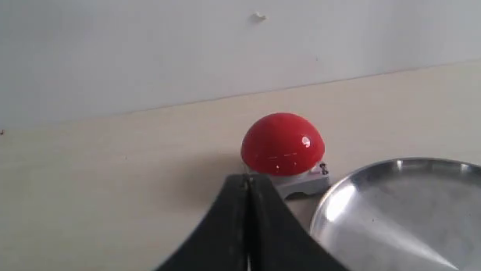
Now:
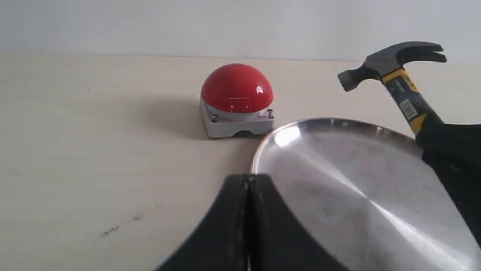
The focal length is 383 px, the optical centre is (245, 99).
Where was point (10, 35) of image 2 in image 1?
[48, 108]
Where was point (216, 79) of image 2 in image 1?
[256, 135]
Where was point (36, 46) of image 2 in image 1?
[74, 113]
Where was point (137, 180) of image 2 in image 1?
out of view
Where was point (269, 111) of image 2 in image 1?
[322, 166]
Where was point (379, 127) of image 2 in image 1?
[463, 164]
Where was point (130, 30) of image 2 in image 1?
[164, 82]
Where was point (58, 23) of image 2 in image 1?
[92, 88]
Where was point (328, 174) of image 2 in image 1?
[405, 240]
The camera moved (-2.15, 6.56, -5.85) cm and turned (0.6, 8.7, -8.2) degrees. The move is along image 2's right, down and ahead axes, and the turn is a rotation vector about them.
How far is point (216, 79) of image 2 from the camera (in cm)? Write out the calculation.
Same point in image 1: (256, 135)
Lens distortion: small
With the camera's turn undone = (256, 135) rotated by (-0.6, -8.7, 8.2) degrees = (192, 136)
Shift in y = 136 - 79 = 57 px
Pixels from centre = 136 - 99 = 37 px
Depth = (focal length * move down - pixels from centre * move ahead) / shift = (383 * 6.56 - 37 * (-5.85)) / 57 = (2512.48 - (-216.45)) / 57 = 2728.93 / 57 = 47.9 cm
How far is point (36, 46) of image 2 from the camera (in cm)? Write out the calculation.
Same point in image 1: (74, 113)
Lens distortion: small
With the camera's turn undone = (74, 113) rotated by (-0.6, -8.7, 8.2) degrees = (-2, 87)
Shift in y = 87 - 46 = 41 px
Pixels from centre = 87 - 99 = -12 px
Depth = (focal length * move down - pixels from centre * move ahead) / shift = (383 * 6.56 - (-12) * (-5.85)) / 41 = (2512.48 - 70.2) / 41 = 2442.28 / 41 = 59.6 cm
